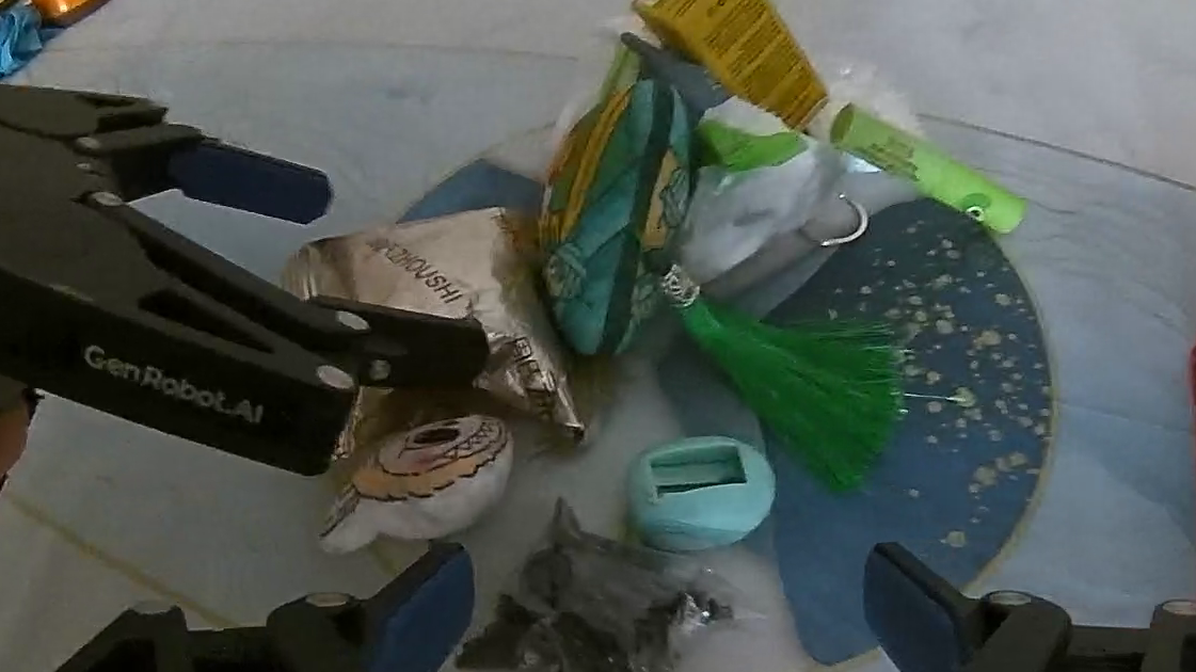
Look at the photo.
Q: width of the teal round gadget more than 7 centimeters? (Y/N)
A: N
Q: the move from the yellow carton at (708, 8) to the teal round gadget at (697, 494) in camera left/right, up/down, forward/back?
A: 0.5 centimeters to the left, 14.4 centimeters down and 3.4 centimeters back
